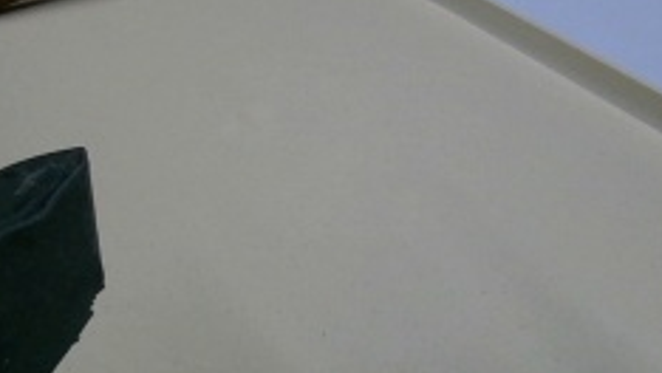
Pixel <383, 46> is at a depth of 11.1 in.
Seen from the camera, of pixel <357, 292> and pixel <462, 162> the further one is pixel <462, 162>.
From the lens, pixel <601, 1> is about 12.3 in away.
Depth comparison of pixel <629, 332> and pixel <482, 218>: the farther is pixel <482, 218>.
The distance between the lens and pixel <120, 199> is 8.7 in.
